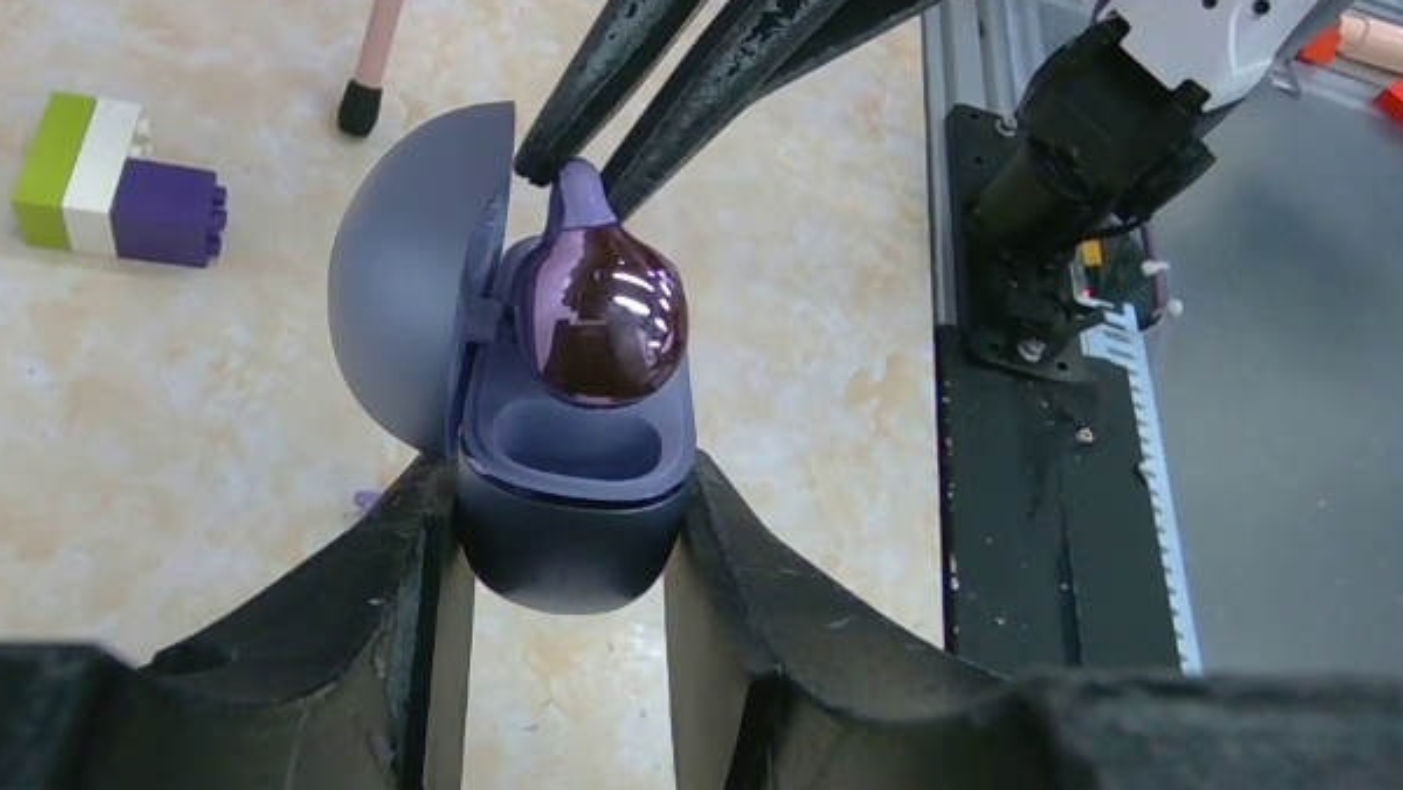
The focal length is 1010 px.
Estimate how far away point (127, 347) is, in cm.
42.9
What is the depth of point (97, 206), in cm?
42.3
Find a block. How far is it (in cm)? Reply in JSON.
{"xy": [167, 216], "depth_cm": 43.0}
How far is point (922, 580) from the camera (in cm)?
46.5
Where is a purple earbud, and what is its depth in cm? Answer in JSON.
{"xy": [602, 298], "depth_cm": 10.2}
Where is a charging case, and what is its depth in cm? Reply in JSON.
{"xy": [574, 470], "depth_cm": 10.9}
